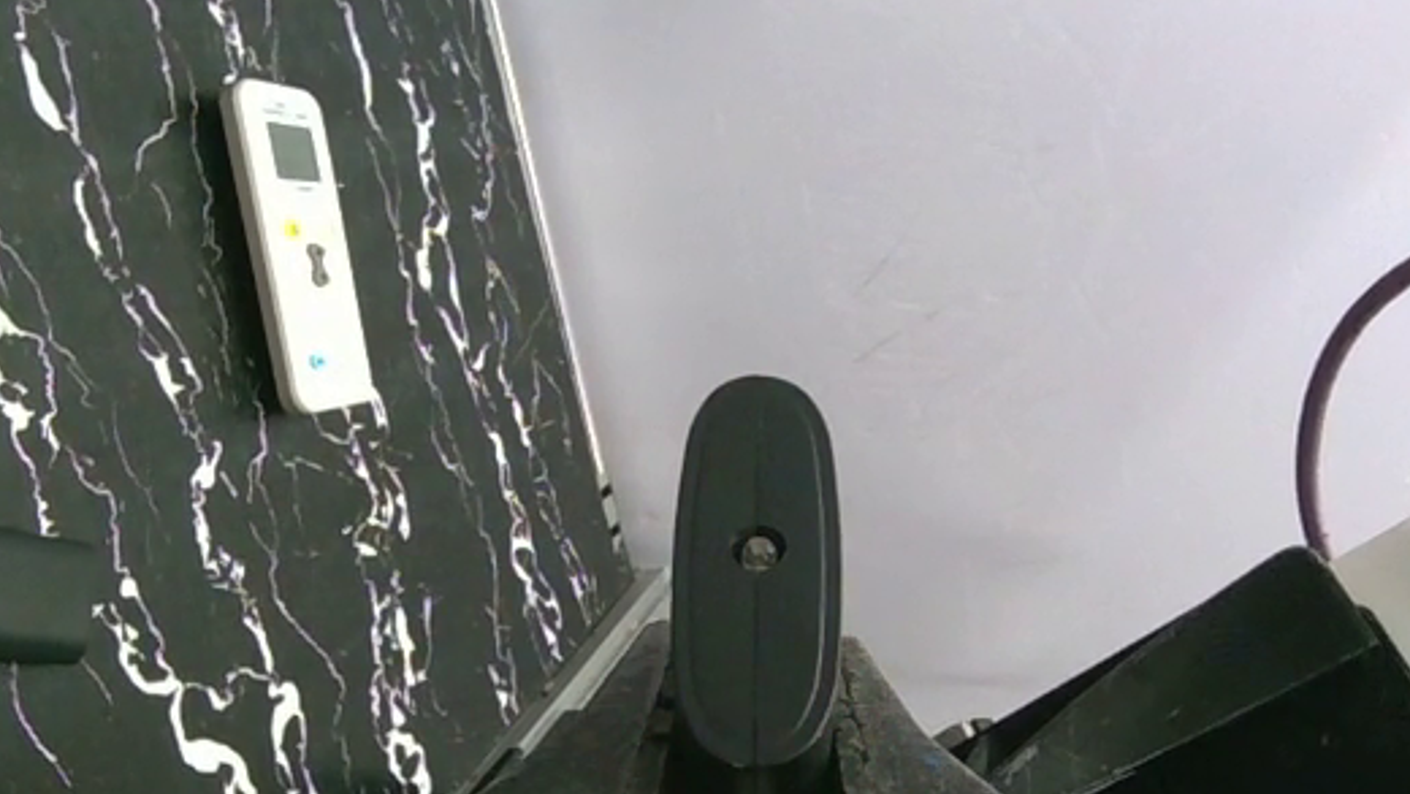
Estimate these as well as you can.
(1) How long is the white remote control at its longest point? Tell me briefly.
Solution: Somewhere around 13 centimetres.
